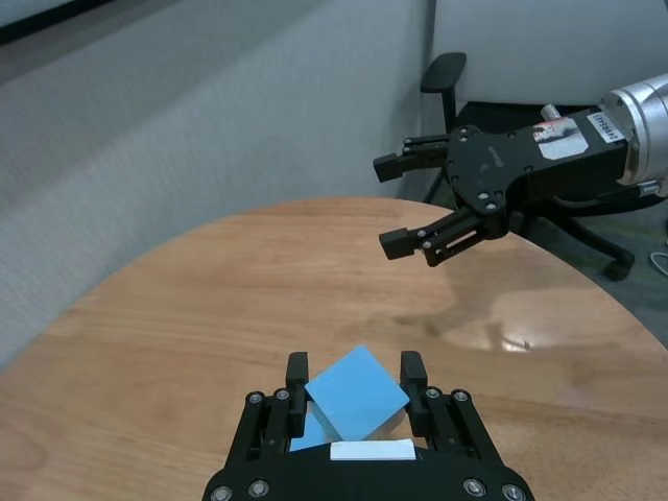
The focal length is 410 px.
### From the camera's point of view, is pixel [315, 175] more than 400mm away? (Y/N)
Y

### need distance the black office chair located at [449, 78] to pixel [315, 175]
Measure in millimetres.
493mm

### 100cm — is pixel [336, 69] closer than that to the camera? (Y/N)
Y

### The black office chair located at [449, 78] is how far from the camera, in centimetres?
104.9cm

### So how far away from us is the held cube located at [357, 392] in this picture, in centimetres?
15.2cm

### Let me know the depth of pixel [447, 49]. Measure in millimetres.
1174mm

